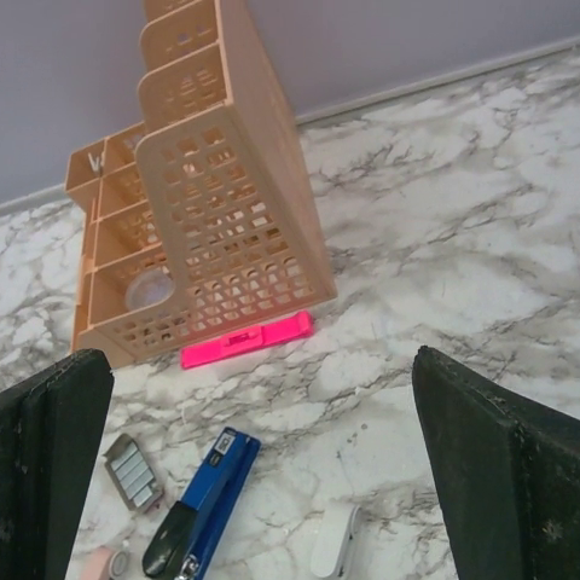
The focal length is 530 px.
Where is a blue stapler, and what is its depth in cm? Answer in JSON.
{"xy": [183, 544], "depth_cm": 44.4}
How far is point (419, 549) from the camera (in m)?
0.426
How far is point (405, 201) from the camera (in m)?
0.613
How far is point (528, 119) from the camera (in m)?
0.610
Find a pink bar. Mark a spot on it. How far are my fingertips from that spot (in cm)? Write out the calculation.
Where the fingertips would meet: at (258, 359), depth: about 14.9 cm
Pink bar: at (257, 337), depth: about 57.5 cm
Ahead = object depth - fingertip depth = 57.5 - 14.9 = 42.6 cm
Right of the fingertips: about -1.6 cm
Down from the fingertips: about 3.0 cm
Total distance = sqrt(ahead^2 + right^2 + down^2) = sqrt(42.6^2 + (-1.6)^2 + 3.0^2) = 42.7 cm
